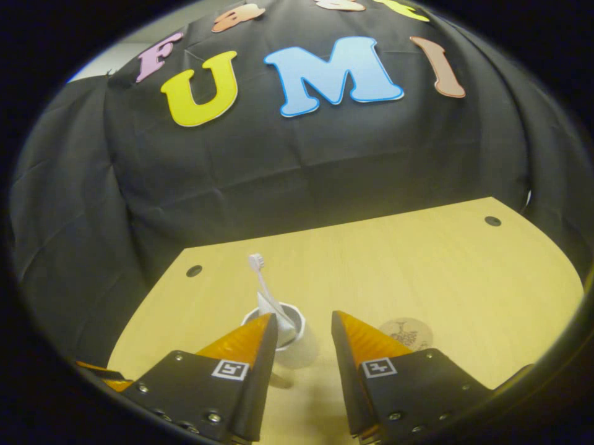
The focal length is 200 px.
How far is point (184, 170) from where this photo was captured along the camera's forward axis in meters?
0.564

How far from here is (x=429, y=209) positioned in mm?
526

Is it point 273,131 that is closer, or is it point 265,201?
point 273,131

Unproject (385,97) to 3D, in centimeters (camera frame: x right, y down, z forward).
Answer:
(23.0, -38.3, 39.4)

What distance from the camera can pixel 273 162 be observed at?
536 mm

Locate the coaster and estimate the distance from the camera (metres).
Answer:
(406, 332), 0.206 metres

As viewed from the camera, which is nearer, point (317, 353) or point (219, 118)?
point (317, 353)

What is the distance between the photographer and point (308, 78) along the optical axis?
0.399 m

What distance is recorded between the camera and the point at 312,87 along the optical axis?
1.363 feet

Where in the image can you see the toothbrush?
[261,281]

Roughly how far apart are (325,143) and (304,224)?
0.930 ft

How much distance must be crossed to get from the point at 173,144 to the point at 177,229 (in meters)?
0.366

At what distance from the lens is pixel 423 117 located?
0.403m

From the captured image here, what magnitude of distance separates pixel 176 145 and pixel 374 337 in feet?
2.358

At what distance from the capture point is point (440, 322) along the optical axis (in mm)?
197

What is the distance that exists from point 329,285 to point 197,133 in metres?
0.604

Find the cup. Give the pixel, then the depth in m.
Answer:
[300,339], 0.167 m

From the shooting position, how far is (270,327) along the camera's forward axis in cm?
12.6

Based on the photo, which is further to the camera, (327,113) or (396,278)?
(327,113)

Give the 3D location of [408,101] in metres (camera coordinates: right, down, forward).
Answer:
(0.302, -0.386, 0.384)
